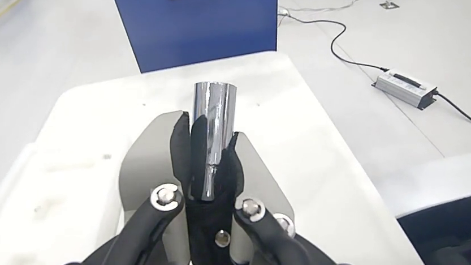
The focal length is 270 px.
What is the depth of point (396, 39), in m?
1.81
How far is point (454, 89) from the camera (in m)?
1.40
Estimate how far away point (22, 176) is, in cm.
45.4
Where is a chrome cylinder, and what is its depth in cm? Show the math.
Pixel: (213, 109)
Opposite edges: (206, 200), (216, 82)
Apparent size = √((216 − 206)² + (200 − 82)²) = 118 px
Actual size ≈ 5.3 cm
Depth = focal length × actual size ÷ apparent size = 270 × 5.3 ÷ 118 = 12.1 cm
